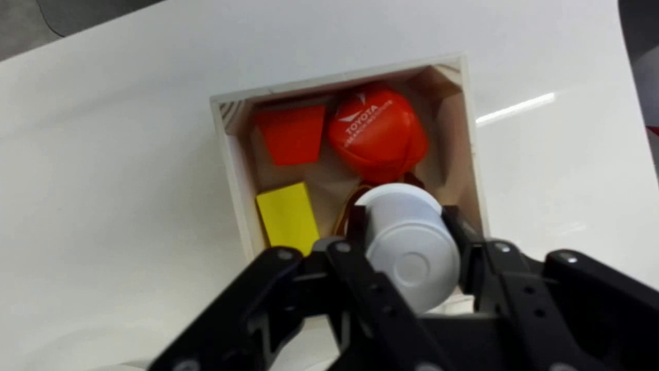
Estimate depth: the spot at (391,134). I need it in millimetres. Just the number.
202

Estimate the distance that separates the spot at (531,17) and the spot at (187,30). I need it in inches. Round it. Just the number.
9

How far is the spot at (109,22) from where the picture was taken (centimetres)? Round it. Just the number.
25

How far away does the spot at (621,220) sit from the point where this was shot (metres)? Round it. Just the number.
0.27

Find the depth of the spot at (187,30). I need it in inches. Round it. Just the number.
10

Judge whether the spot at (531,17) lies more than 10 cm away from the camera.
Yes.

